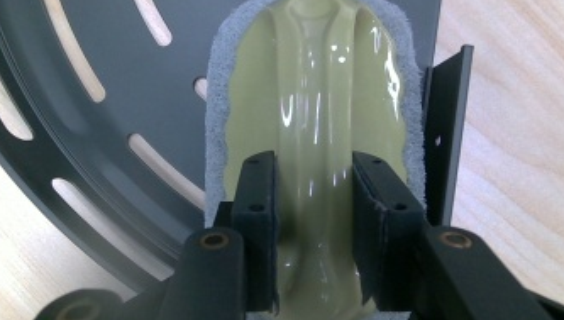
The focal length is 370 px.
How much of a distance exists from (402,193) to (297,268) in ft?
0.106

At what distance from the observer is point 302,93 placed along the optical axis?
0.093 metres

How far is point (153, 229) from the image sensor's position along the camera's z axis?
17.1 cm

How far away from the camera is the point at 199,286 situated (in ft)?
0.196

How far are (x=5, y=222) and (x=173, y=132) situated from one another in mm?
95

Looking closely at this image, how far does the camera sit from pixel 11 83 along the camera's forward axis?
0.537 ft

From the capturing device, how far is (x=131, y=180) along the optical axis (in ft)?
0.558

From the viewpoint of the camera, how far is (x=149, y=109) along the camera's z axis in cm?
16.8

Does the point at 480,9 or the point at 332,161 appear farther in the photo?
the point at 480,9

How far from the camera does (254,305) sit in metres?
0.080

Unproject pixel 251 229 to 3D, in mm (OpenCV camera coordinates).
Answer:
(-6, 14, 76)

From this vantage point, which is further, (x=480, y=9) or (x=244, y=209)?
(x=480, y=9)

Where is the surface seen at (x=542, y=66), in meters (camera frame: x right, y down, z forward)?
(0.112, -0.040, 0.158)

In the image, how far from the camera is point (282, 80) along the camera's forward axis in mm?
95

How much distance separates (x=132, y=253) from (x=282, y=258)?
0.108m

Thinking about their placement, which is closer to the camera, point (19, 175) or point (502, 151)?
point (19, 175)

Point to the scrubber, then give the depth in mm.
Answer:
(314, 85), 93 mm

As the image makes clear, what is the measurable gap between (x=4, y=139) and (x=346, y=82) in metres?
0.132
